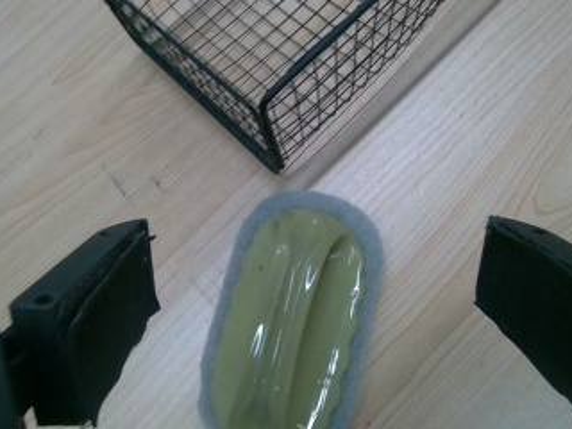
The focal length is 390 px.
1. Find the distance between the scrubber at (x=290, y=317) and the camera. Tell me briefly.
It's about 186 mm away.
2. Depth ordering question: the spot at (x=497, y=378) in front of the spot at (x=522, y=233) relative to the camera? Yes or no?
No
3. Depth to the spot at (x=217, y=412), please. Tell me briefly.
191 mm or so.
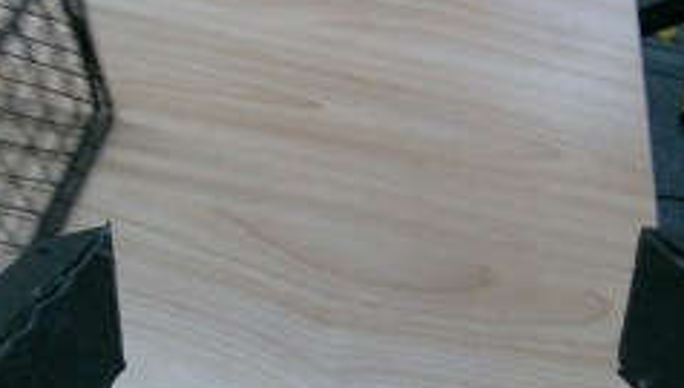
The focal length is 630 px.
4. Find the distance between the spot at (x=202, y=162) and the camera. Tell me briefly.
It's about 229 mm away.
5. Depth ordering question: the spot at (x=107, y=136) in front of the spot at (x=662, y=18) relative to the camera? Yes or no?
Yes
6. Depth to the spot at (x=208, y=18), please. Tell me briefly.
271 mm or so.
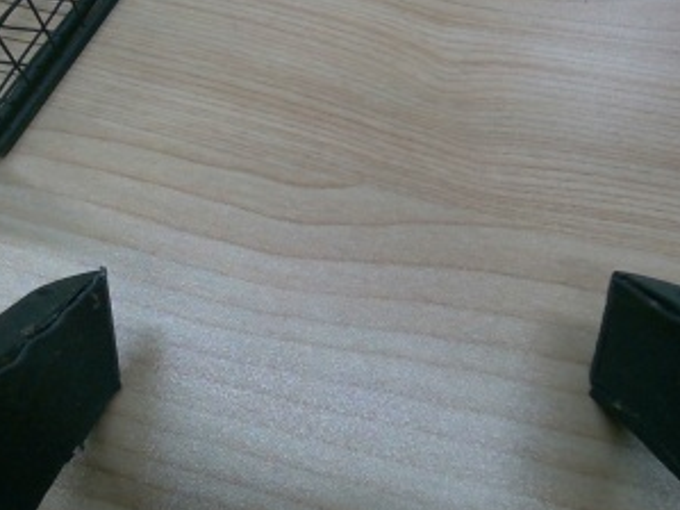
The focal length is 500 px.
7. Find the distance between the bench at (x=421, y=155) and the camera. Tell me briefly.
It's about 123 mm away.
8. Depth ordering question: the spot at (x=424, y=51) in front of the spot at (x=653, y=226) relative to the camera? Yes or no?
No
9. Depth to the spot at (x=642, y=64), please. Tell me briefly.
139 mm or so.
